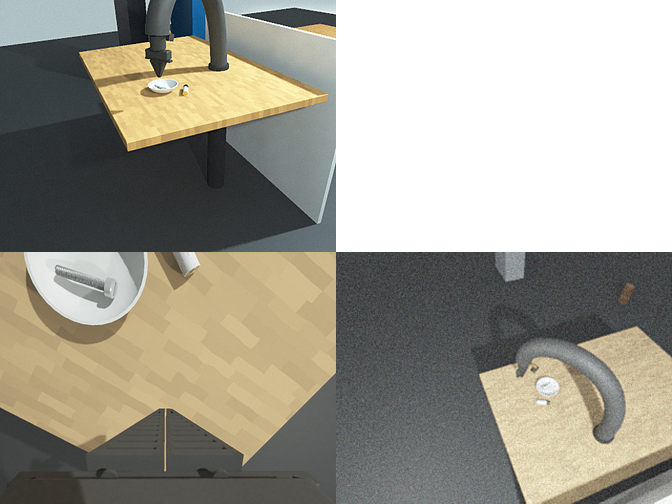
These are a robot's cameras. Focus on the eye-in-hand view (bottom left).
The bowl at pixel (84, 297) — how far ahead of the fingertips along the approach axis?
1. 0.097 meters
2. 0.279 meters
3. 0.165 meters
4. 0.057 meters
1.
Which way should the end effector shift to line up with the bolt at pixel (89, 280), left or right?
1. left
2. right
1.
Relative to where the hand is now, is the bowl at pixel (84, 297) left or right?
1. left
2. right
1.
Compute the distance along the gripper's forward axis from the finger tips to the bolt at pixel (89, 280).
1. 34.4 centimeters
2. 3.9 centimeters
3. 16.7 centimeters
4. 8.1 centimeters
4.
